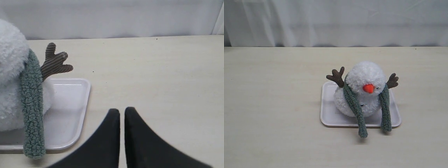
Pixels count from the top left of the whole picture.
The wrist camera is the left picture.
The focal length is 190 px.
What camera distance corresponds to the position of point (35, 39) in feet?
2.313

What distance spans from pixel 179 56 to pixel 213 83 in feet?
0.475

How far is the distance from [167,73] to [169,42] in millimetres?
195

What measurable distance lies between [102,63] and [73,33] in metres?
0.221

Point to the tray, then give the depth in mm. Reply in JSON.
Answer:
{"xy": [74, 108], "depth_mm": 401}

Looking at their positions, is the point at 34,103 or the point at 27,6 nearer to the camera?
the point at 34,103

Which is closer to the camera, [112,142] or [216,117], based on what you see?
[112,142]

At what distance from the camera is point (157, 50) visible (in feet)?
1.987

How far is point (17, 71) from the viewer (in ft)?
0.934

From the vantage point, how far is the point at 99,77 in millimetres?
491

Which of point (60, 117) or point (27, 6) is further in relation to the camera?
point (27, 6)

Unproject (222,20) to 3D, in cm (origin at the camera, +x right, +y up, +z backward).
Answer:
(38.5, 22.0, -66.3)

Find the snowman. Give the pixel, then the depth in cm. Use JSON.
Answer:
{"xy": [5, 73], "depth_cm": 27.3}

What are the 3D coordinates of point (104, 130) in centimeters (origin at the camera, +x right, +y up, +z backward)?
(-0.3, -2.1, -8.7)

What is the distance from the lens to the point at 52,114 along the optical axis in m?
0.386

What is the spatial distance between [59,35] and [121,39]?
224mm

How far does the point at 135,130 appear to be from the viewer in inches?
3.41

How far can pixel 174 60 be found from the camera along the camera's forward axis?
1.805 feet

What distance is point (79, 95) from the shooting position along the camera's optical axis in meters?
0.434
